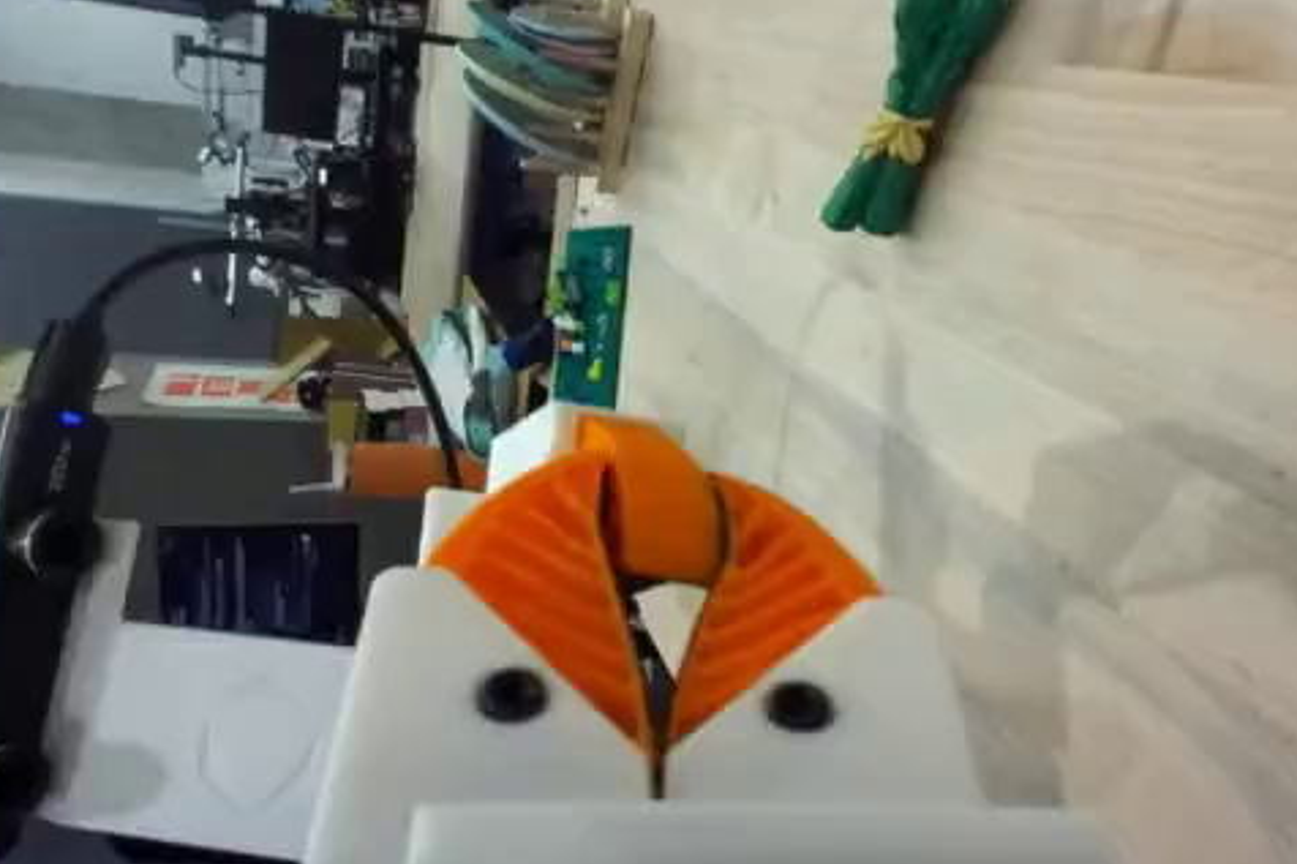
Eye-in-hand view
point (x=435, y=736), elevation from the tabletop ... 20.8 cm
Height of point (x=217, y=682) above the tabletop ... 23.5 cm
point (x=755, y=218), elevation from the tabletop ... 0.0 cm
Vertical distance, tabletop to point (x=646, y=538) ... 17.2 cm
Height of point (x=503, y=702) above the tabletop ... 20.0 cm
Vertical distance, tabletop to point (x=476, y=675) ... 20.3 cm
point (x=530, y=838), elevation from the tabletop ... 20.3 cm
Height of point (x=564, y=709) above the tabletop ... 19.4 cm
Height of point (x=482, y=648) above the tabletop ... 20.1 cm
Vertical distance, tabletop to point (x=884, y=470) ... 0.0 cm
